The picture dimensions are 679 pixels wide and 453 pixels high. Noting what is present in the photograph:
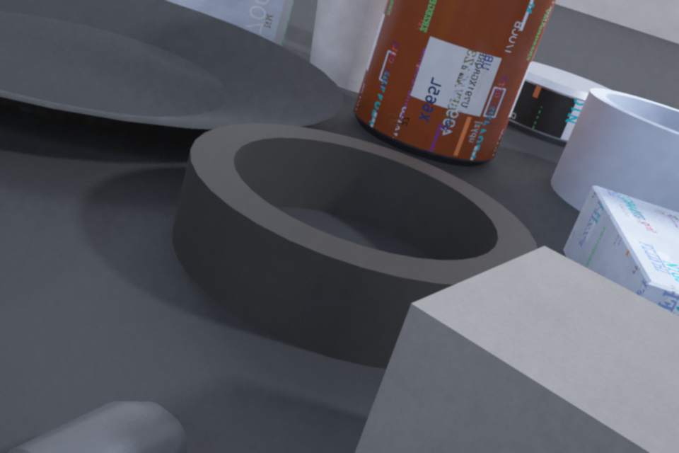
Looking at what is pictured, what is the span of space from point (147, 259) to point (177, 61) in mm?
195

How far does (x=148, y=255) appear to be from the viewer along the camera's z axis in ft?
0.62

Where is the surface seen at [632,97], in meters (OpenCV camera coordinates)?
(0.149, -0.066, 0.383)

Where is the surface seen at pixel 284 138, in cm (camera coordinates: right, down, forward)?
(-1.7, -2.7, 23.1)

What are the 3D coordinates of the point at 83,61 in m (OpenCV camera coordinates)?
(-0.107, -0.069, 0.314)

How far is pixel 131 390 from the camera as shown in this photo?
14.2cm

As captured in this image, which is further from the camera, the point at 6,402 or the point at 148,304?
the point at 148,304

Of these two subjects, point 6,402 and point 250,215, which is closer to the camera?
point 6,402

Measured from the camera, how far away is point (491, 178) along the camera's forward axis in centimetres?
34.9

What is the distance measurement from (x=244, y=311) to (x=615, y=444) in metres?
0.10

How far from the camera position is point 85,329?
0.508 ft

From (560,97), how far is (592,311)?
355mm

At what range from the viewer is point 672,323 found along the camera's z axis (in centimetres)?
12.3

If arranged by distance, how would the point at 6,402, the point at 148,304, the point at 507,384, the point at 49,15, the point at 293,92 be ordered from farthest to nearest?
1. the point at 49,15
2. the point at 293,92
3. the point at 148,304
4. the point at 6,402
5. the point at 507,384

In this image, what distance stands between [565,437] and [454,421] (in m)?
0.01

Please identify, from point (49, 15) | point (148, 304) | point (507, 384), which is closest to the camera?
point (507, 384)

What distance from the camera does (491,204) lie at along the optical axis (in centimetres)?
23.1

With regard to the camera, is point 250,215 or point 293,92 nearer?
point 250,215

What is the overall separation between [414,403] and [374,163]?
14.8 centimetres

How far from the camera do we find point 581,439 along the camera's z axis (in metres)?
0.09

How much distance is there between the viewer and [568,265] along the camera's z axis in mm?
133

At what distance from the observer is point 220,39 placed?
389mm

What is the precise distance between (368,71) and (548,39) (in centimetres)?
89.0
